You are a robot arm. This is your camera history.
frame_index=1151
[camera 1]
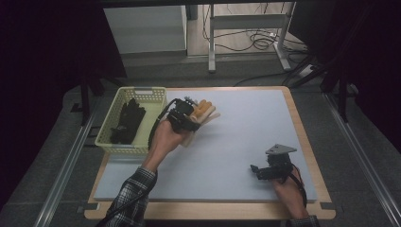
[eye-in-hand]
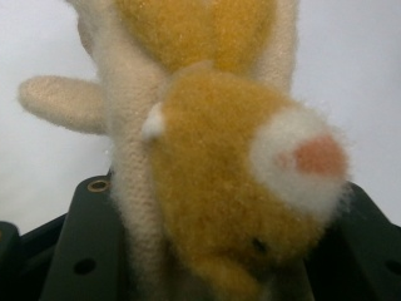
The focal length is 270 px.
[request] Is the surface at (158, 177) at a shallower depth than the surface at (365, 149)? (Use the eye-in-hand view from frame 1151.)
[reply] yep
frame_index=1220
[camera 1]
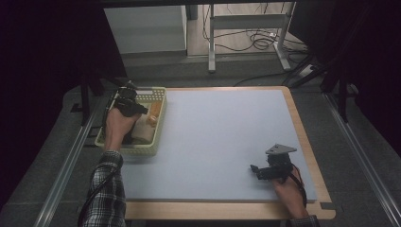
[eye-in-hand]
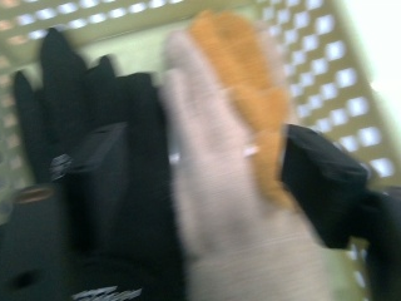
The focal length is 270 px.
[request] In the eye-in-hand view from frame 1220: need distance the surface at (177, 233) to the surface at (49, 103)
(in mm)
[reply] 116
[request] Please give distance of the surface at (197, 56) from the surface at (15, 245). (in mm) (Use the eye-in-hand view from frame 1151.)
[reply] 62
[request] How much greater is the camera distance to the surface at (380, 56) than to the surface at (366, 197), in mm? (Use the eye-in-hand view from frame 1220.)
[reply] 136
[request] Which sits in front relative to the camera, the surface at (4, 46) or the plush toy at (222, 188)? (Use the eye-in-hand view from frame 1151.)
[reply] plush toy at (222, 188)
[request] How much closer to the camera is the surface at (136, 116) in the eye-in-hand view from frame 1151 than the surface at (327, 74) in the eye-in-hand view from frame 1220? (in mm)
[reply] 85
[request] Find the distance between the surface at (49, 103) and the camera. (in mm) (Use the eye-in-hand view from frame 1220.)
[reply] 169
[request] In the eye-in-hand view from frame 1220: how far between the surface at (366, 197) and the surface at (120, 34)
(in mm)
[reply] 196
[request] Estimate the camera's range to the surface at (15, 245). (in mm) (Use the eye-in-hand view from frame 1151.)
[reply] 60
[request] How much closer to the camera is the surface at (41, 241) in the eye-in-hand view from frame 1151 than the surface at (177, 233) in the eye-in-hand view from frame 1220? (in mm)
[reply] 86
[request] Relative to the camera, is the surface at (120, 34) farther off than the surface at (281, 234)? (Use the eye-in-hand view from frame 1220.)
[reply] yep
